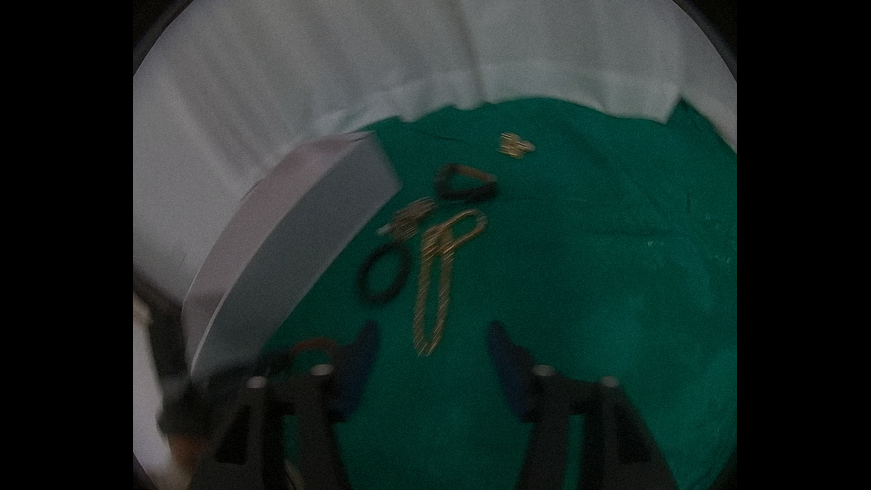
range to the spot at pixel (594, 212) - 21 cm
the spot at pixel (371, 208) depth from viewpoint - 32 cm
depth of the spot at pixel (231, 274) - 40 cm
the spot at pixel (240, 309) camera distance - 21 cm
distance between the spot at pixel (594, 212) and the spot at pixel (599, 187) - 4 cm
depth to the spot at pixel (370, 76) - 47 cm
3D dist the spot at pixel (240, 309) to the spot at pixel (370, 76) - 58 cm
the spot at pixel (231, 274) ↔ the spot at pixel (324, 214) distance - 38 cm
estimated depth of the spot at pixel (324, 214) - 27 cm
